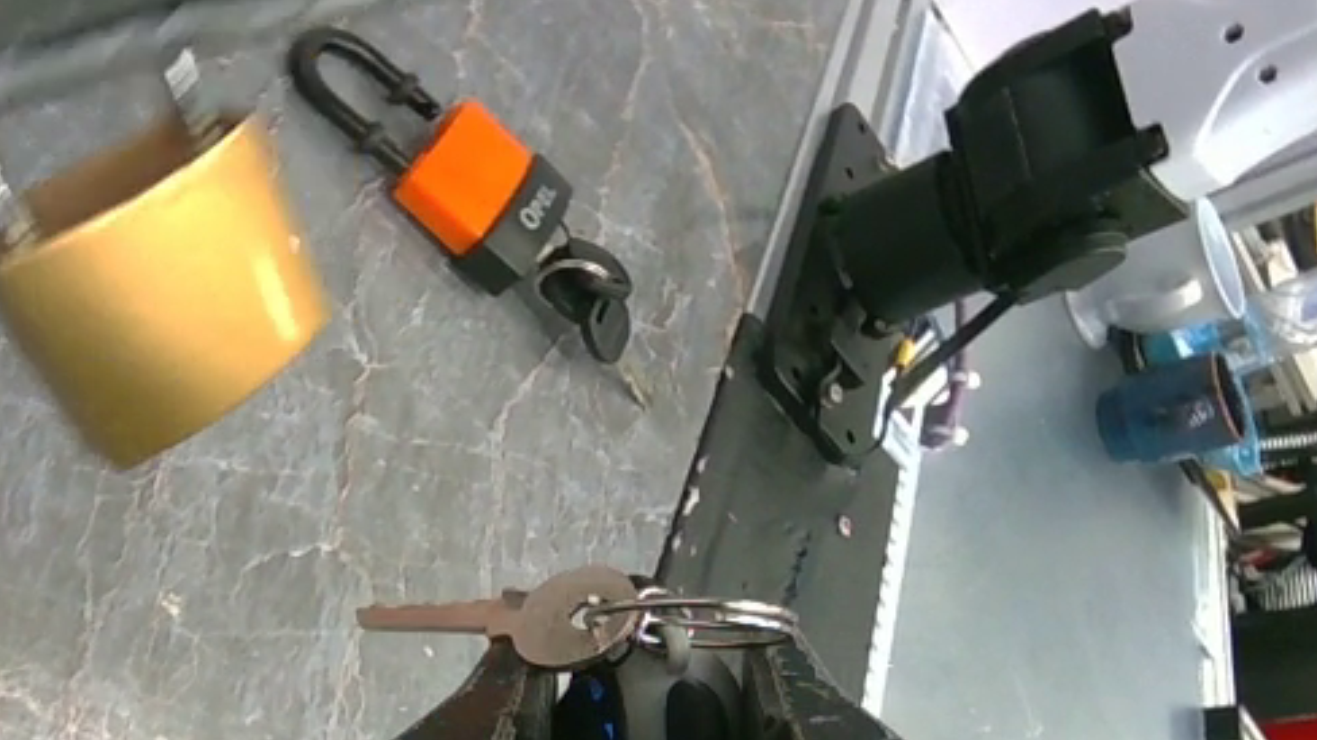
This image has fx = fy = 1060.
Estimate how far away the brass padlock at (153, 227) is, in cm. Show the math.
Actual size ≈ 3.1 cm
Edge pixels: (6, 329), (270, 147)
Apparent size = sqrt((270 - 6)^2 + (329 - 147)^2) = 321 px
Depth = focal length * actual size / apparent size = 1060 * 3.1 / 321 = 10.2 cm
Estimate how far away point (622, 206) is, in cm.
38.1
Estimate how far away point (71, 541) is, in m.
0.21
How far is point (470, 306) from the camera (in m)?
0.31
